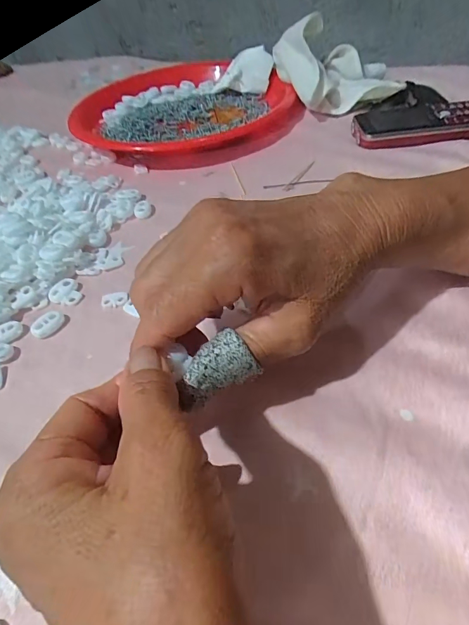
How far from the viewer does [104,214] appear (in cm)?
33.2

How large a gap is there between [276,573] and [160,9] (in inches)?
36.29

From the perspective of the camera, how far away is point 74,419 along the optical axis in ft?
0.49

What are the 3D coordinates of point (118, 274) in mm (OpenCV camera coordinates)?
(-89, -29, 297)

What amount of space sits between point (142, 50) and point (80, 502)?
0.99 m

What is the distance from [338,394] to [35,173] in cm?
37.2

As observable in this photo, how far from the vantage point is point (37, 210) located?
13.00 inches

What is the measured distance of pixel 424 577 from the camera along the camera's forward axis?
0.498 feet

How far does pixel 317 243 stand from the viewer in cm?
17.3

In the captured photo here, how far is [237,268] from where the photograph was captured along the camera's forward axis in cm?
15.5

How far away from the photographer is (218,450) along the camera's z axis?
0.20 metres

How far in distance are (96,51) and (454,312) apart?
989 mm

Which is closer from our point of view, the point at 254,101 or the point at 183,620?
the point at 183,620

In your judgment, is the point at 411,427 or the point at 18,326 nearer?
the point at 411,427

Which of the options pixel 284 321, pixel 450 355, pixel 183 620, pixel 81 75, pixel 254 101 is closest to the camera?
pixel 183 620

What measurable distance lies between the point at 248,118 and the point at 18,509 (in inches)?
17.46

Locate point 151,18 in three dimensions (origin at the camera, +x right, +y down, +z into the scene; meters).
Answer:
(-0.165, -0.587, 0.775)

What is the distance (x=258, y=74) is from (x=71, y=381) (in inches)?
16.75

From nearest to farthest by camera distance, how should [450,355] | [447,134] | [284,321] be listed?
[284,321], [450,355], [447,134]

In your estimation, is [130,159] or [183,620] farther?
[130,159]

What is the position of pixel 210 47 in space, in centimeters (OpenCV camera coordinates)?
(-4.9, -55.1, 80.8)

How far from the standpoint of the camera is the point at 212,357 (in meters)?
0.17

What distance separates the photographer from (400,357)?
217 mm
